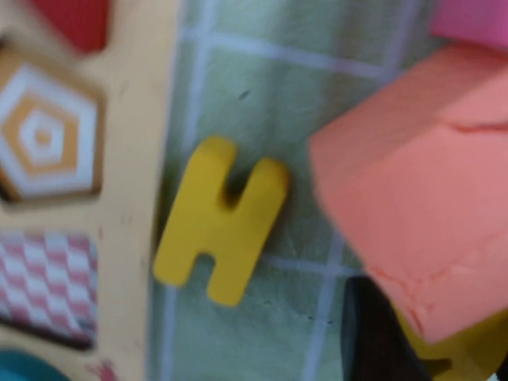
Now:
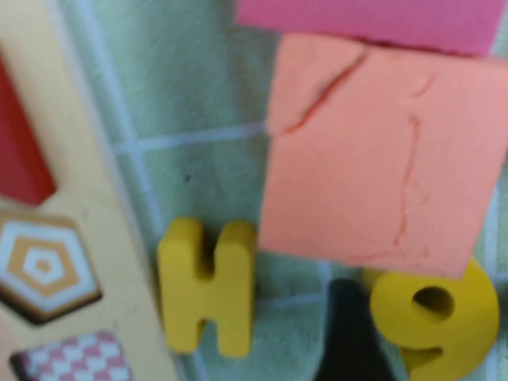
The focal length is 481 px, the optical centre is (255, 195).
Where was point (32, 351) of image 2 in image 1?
out of view
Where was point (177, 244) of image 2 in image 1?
[211, 158]
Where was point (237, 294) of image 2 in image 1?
[253, 232]
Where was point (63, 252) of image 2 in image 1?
[72, 131]
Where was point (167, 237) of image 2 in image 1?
[203, 150]
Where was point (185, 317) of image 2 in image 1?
[187, 240]
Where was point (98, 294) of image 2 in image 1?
[92, 191]
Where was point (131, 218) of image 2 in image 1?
[162, 118]
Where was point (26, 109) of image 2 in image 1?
out of view
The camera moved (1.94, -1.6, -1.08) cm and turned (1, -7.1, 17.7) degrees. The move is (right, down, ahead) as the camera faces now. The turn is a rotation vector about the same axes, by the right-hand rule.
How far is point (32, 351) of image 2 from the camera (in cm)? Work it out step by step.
Same point in image 1: out of view, so can't triangulate
Estimated depth: about 14.2 cm
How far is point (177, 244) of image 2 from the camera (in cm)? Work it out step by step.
Same point in image 1: (211, 158)
Lens distortion: small
Without the rotation = (211, 158) rotated by (-1, 7.1, -17.7) degrees = (262, 172)
Disparity in x = 262 - 177 = 85 px
Pixels from centre = 262 - 255 = 7 px
Depth = (focal length * move right - pixels from centre * move ahead) / disparity = (481 * 1.94 - 7 * (-1.08)) / 85 = (933.14 - (-7.56)) / 85 = 940.7 / 85 = 11.1 cm
